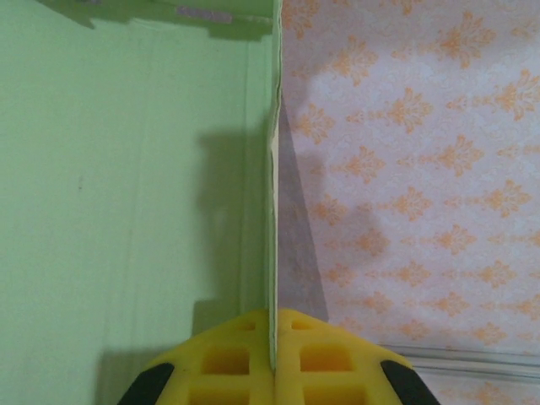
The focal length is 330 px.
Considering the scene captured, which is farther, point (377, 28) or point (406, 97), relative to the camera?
point (406, 97)

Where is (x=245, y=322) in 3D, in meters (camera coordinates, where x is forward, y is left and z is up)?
(0.081, 0.007, -0.030)

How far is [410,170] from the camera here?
465 millimetres

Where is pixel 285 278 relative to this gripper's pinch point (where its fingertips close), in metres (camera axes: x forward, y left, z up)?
(0.311, -0.015, -0.061)

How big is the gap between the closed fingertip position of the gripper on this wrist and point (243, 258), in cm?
2.0

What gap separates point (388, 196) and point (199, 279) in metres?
0.446

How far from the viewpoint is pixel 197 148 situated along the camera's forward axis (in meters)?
0.103

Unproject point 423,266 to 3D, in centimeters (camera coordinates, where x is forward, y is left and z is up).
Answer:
(54.7, -25.0, -11.1)

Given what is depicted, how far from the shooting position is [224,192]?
101mm

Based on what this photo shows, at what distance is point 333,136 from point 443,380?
508 mm

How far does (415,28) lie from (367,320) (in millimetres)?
512

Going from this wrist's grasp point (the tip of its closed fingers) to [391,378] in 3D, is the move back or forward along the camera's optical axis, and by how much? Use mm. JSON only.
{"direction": "back", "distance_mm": 35}

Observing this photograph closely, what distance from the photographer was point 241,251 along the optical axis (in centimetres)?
9.6

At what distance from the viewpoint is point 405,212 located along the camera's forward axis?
1.647 ft

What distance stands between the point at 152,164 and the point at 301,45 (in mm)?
369

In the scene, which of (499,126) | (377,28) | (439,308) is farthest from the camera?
(439,308)

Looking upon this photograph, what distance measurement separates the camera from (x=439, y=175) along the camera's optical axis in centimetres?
45.9

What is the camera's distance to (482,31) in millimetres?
362

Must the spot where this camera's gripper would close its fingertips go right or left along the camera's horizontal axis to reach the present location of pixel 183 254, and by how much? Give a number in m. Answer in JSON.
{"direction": "left", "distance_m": 0.026}

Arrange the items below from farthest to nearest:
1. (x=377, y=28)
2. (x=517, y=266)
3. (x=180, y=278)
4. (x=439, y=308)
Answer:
1. (x=439, y=308)
2. (x=517, y=266)
3. (x=377, y=28)
4. (x=180, y=278)

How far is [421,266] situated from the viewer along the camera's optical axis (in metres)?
0.548

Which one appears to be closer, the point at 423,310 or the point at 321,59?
the point at 321,59

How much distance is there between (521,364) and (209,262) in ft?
2.388

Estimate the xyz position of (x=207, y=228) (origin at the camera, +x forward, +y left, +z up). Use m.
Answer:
(0.098, 0.020, -0.008)

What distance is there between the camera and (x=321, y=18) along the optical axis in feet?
1.281

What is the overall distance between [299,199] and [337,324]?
323 millimetres
